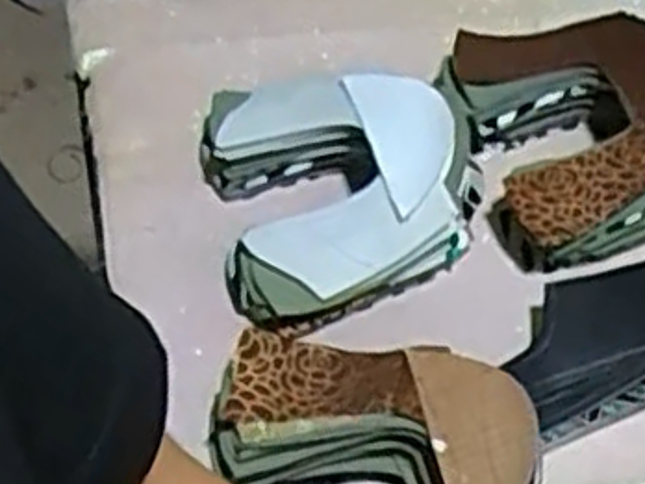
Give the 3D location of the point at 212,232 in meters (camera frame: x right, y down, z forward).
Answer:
(-0.069, -0.006, 0.741)

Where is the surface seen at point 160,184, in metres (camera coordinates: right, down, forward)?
(-0.103, -0.037, 0.753)

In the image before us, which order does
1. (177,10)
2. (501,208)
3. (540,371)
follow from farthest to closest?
(177,10) > (501,208) > (540,371)

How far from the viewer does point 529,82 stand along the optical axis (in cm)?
75.6

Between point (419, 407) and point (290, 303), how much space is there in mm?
100

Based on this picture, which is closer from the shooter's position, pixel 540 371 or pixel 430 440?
pixel 430 440

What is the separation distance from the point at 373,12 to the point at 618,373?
329 millimetres

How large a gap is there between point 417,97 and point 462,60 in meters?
0.087

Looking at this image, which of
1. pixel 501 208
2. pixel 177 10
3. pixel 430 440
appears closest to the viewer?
pixel 430 440

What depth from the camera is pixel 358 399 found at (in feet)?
2.006

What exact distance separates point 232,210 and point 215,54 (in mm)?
117

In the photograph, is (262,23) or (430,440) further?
(262,23)

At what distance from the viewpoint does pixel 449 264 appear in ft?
2.340

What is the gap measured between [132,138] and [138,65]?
0.060 m

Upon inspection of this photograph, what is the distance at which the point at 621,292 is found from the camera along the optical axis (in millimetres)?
660

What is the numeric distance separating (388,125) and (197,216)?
0.452ft

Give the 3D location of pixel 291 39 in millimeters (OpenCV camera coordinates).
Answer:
(-21, -136, 796)

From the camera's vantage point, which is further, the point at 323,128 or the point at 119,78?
the point at 119,78

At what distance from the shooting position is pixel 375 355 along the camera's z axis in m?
0.630

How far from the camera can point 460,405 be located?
593mm

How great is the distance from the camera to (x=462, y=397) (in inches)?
23.42

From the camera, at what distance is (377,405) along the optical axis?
1.999 feet

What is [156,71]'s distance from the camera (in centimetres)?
78.9
